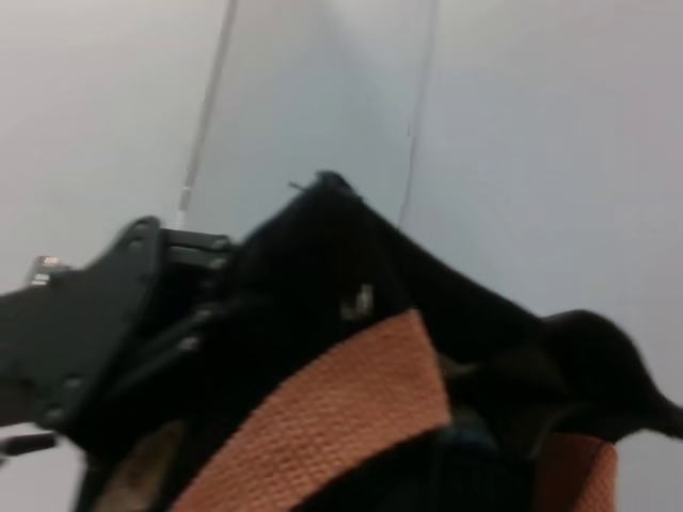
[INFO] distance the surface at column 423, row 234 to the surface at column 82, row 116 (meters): 0.474
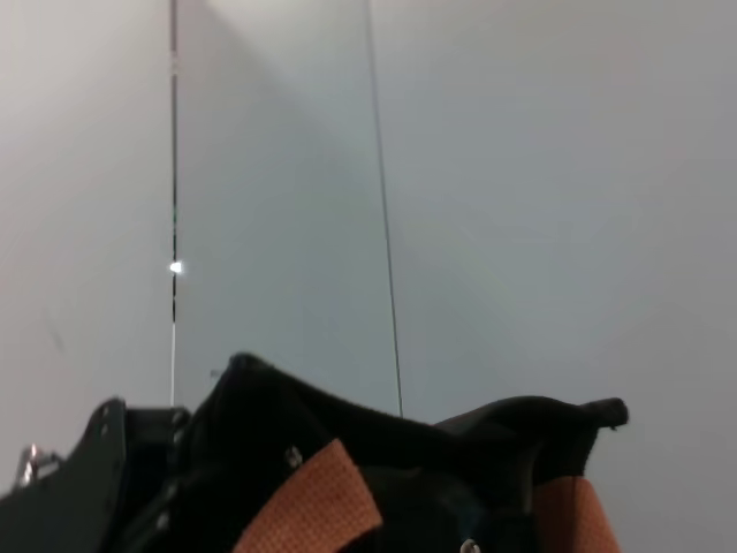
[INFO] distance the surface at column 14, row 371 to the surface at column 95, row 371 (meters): 0.096
